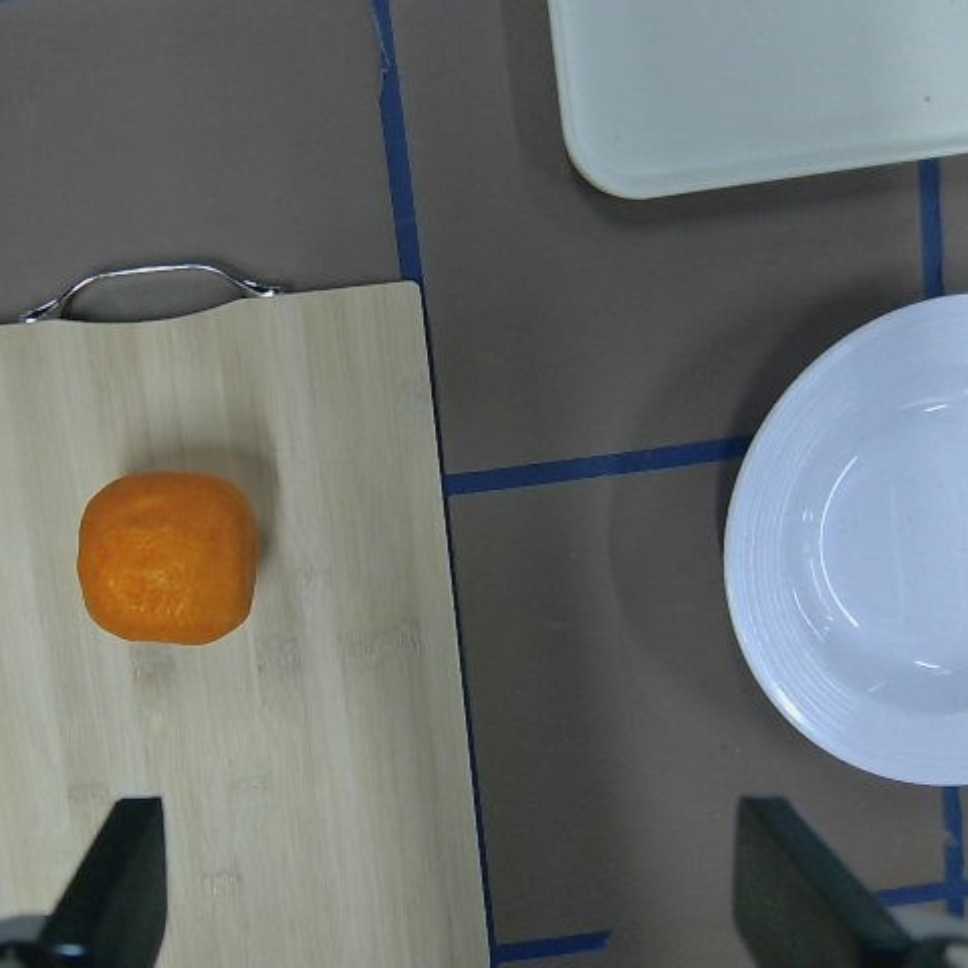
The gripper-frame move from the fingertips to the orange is four inches left, one inch up and eight inches forward.
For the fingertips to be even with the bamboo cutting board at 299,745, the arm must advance eleven inches.
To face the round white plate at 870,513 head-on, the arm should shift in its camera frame up.
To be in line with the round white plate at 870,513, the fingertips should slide nine inches right.
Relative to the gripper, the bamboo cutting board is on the left.
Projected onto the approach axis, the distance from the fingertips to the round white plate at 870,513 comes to eleven inches.
